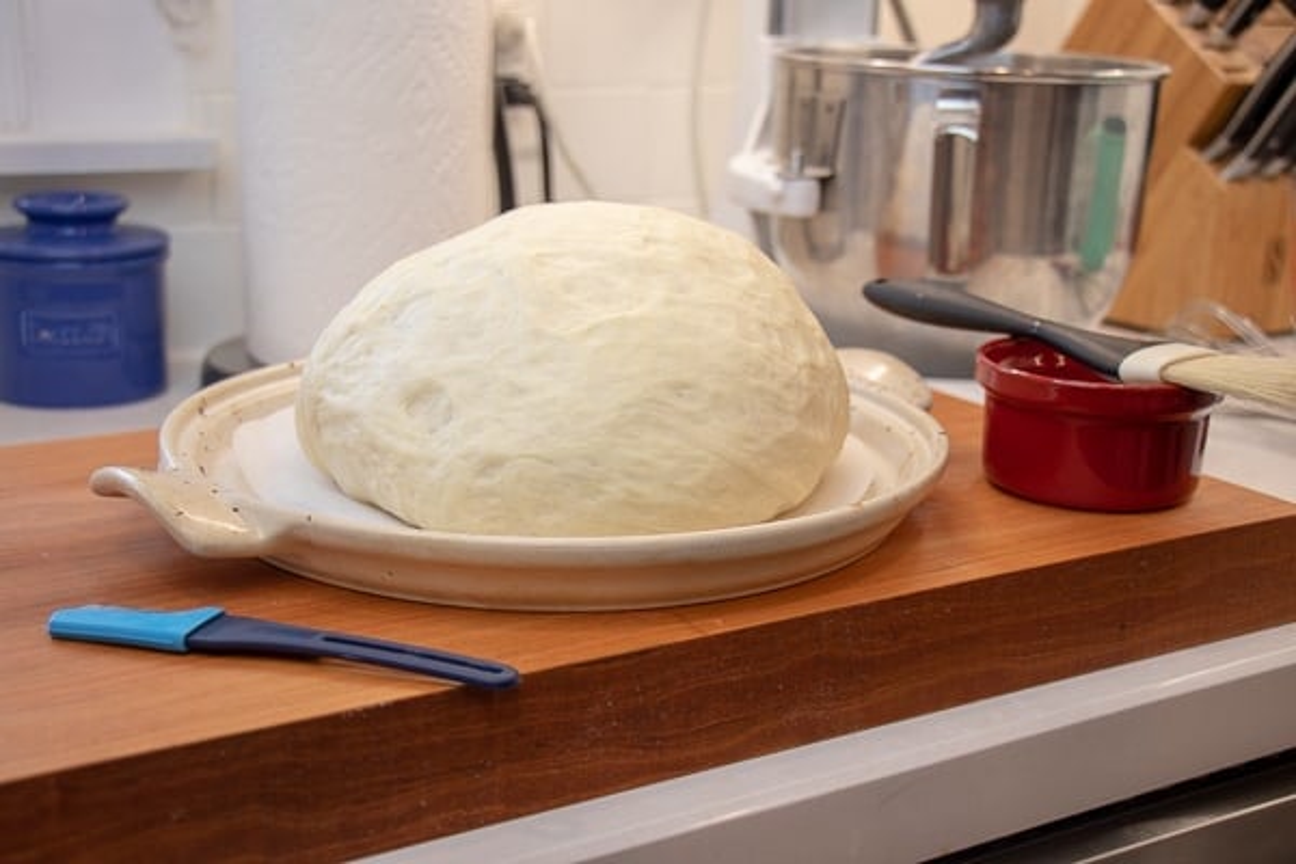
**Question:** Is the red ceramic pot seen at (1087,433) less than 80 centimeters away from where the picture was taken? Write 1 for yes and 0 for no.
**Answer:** 0

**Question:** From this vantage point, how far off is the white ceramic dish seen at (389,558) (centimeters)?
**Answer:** Approx. 91.7 centimeters

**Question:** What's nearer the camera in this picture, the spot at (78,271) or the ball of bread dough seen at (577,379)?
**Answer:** The ball of bread dough seen at (577,379)

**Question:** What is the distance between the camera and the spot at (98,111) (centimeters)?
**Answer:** Approx. 149.1 centimeters

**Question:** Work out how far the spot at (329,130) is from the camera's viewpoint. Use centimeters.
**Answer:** Approx. 134.2 centimeters

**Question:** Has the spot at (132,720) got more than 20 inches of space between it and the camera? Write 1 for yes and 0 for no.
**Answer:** 1

